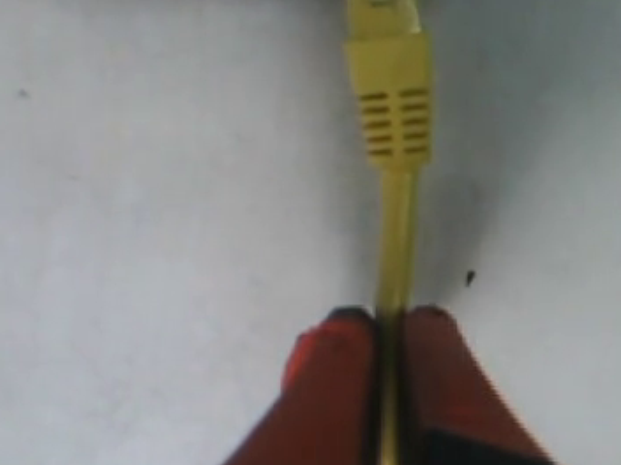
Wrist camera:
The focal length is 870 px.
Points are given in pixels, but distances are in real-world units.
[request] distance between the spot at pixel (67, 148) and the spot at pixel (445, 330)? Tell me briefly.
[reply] About 64 mm apart.
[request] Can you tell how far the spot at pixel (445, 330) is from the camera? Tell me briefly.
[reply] Roughly 109 mm from the viewpoint.
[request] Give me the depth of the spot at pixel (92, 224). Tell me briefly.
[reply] Roughly 136 mm.
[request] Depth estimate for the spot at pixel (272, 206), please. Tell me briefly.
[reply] Somewhere near 135 mm.
